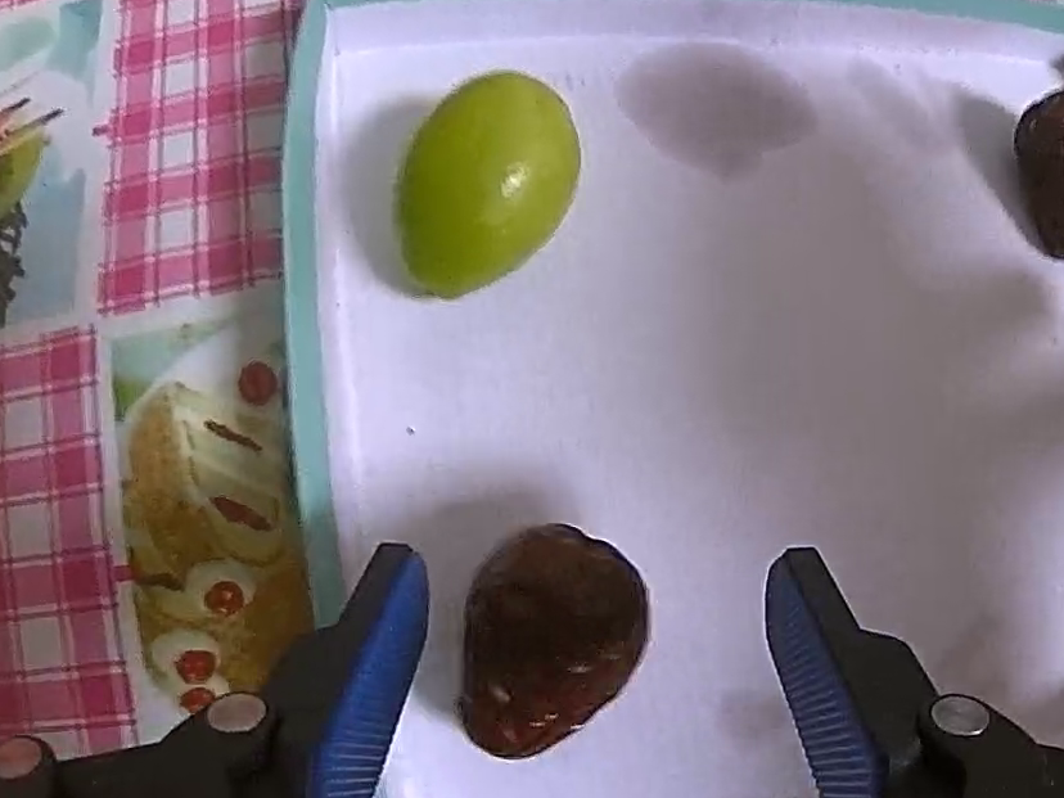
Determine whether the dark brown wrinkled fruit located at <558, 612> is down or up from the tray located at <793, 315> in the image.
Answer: Down
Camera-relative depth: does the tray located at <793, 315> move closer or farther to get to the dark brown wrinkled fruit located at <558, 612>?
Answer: Closer
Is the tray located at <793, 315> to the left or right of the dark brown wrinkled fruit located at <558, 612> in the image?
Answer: Right
